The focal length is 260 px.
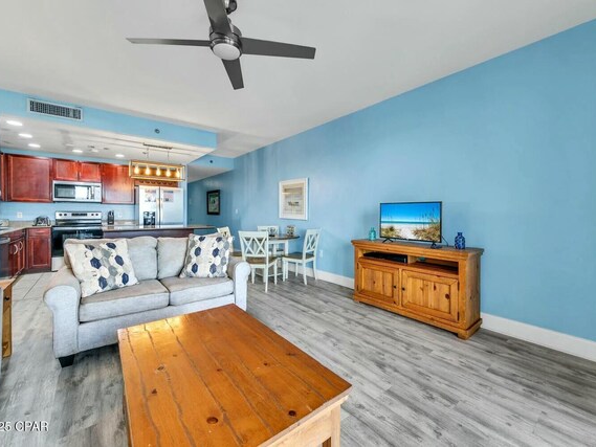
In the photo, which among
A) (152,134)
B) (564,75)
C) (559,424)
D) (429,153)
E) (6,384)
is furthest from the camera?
(152,134)

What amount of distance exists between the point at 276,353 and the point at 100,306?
67.0 inches

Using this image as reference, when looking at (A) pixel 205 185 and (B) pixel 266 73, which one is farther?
(A) pixel 205 185

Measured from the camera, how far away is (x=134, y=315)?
7.82 ft

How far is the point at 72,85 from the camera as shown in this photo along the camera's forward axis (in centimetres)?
335

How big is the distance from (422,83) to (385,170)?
3.77ft

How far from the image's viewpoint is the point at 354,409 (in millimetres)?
1655

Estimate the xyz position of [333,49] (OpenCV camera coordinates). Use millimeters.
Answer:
(351, -1688, 2536)

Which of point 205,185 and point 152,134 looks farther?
point 205,185

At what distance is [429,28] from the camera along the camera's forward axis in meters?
2.23

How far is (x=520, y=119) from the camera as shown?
2.52 m

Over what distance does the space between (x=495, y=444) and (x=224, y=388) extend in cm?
148

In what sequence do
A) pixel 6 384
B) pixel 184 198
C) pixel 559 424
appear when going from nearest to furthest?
pixel 559 424 → pixel 6 384 → pixel 184 198

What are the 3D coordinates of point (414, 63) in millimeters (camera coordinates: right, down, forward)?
(1250, -1715, 2766)

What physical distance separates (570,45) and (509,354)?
9.14ft

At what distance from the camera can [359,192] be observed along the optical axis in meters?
4.14

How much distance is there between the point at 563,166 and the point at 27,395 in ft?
14.8

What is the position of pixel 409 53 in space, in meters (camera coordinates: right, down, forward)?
(1.12, -1.70, 2.59)

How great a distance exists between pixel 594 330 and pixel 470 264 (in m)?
1.01

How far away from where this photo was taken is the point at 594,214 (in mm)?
2137

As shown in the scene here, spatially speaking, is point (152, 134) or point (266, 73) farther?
point (152, 134)

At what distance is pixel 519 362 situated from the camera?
2111 millimetres

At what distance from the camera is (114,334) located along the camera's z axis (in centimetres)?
232
